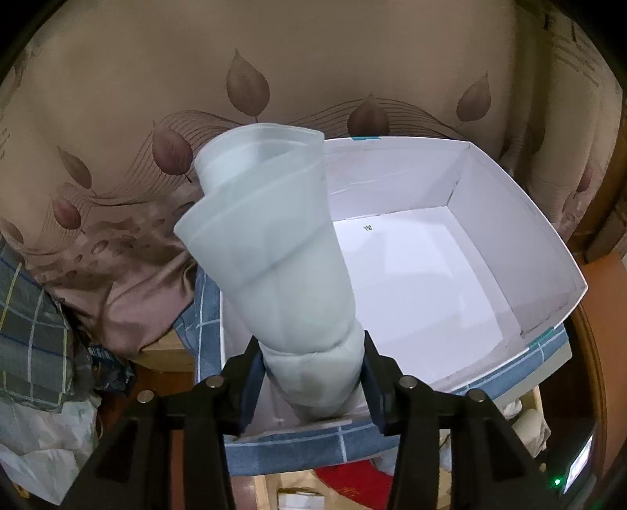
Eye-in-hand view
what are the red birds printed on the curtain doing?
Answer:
no birds, it's a leaf pattern
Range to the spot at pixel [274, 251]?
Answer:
Approximately 7.1 centimetres.
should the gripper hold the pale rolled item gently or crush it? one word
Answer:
Gently
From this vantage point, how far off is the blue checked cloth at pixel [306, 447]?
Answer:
Approximately 15.3 centimetres.
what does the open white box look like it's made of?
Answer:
It looks like cardboard.
